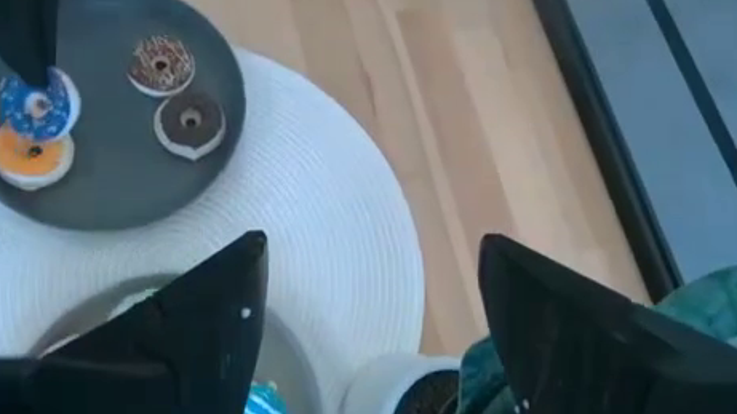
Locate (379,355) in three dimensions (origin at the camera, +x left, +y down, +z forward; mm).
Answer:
(-7, 103, 369)

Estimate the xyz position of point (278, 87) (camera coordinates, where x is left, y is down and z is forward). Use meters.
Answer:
(0.072, -0.095, 0.402)

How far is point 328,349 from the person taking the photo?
0.362 metres

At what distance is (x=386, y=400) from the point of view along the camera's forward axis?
307 mm

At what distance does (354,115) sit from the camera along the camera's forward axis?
0.417 m

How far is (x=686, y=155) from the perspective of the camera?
1.627 meters

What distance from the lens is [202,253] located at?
0.354m

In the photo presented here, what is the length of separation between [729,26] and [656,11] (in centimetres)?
22.0

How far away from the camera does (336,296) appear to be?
0.373 meters

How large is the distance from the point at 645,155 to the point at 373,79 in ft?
4.606

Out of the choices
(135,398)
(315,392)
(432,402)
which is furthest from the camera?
(315,392)

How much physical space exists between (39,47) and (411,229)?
0.276 meters

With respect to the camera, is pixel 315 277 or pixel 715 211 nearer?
pixel 315 277

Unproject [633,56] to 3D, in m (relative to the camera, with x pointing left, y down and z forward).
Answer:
(-0.830, -0.475, 1.673)

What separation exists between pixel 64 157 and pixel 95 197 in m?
0.033

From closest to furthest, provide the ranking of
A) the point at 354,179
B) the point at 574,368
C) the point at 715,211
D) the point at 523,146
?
the point at 574,368 < the point at 354,179 < the point at 523,146 < the point at 715,211

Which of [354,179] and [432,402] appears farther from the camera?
[354,179]

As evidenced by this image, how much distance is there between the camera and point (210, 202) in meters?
0.366

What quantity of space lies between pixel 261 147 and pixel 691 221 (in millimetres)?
1552

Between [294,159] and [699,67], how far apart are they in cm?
185.4

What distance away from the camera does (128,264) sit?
339 mm

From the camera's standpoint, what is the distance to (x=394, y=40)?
446 mm

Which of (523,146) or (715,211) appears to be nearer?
(523,146)
